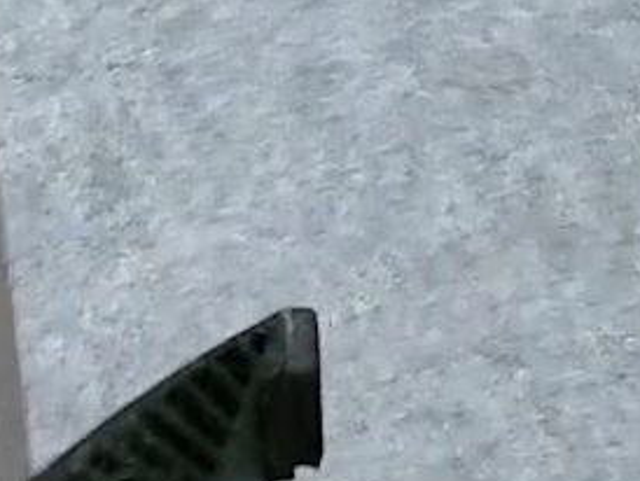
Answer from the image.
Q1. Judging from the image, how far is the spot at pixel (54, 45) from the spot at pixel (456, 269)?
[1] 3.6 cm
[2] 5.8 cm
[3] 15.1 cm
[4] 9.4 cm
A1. 3

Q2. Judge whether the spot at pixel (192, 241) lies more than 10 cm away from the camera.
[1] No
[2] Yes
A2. 2

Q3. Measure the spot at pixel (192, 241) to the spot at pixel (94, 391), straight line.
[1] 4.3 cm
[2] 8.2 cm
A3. 1

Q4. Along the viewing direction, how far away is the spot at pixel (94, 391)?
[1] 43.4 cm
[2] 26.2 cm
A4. 2

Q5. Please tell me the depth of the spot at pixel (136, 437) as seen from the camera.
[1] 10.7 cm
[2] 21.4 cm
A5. 1

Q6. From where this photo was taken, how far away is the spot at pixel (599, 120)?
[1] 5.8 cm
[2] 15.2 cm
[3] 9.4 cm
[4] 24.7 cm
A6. 4

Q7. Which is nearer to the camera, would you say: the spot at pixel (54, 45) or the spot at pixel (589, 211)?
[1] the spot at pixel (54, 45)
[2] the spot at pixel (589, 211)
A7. 2

